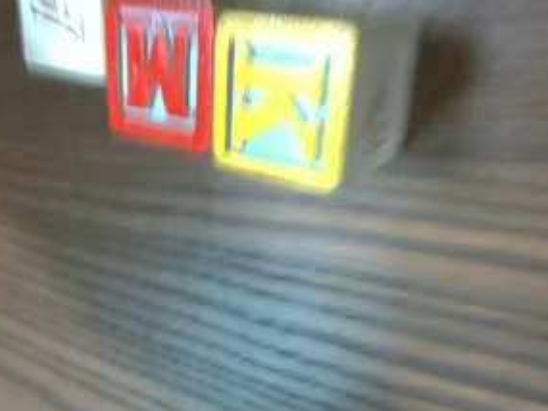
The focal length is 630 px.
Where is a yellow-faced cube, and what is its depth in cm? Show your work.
Pixel: (285, 54)
Edge pixels: (274, 178), (288, 15)
Apparent size = √((288 − 274)² + (178 − 15)²) = 164 px
True size ≈ 3.0 cm
Depth = focal length × true size / apparent size = 630 × 3.0 / 164 = 11.5 cm
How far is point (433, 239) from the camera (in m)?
0.141
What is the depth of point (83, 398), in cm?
25.4
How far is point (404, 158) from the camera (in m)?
0.138
